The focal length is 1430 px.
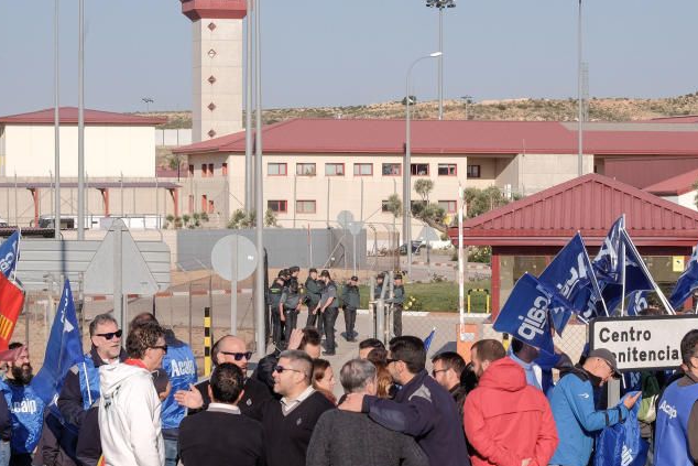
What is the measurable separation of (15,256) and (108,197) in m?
60.3

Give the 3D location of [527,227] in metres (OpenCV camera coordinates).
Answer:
(3.02, -0.09, 24.02)

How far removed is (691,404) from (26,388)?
208 inches

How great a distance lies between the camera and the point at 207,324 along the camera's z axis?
22.1m

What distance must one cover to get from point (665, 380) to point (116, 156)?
226ft

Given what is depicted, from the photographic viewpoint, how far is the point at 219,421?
26.8 feet

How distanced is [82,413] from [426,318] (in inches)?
1069

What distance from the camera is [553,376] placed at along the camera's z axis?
12359 millimetres

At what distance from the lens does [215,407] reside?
820cm

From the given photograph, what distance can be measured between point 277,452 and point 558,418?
2309 mm

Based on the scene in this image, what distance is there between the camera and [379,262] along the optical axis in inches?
2331

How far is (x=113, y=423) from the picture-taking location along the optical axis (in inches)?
324

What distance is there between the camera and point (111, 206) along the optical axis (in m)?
73.0

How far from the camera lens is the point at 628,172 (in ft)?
258

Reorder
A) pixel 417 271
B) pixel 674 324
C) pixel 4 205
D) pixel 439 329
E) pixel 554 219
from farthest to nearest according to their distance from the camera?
pixel 4 205
pixel 417 271
pixel 439 329
pixel 554 219
pixel 674 324

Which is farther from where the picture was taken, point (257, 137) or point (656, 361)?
point (257, 137)

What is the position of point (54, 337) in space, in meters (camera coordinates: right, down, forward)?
(-2.15, 0.76, 10.48)

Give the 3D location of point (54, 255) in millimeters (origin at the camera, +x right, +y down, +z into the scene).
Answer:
(-4258, 319, 20803)

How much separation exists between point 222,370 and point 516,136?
7168 centimetres

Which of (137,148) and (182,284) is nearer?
(182,284)

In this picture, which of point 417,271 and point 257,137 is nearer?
point 257,137

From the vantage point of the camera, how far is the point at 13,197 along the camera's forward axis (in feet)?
229

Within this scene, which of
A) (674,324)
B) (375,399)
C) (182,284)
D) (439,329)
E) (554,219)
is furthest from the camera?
(182,284)
